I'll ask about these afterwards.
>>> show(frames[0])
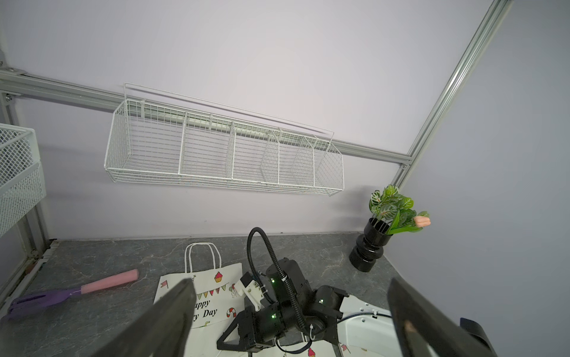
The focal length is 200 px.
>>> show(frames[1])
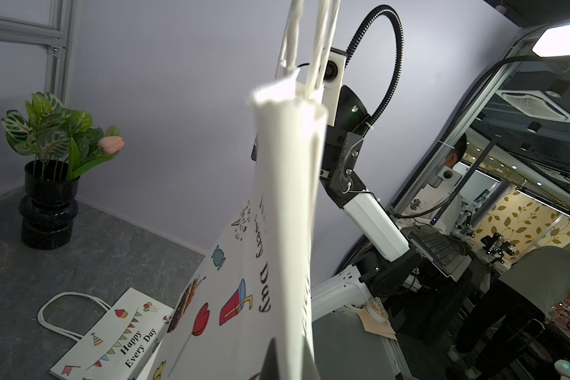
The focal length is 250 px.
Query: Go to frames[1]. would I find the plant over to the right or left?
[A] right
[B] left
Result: B
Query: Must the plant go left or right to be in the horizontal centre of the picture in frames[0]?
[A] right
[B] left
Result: B
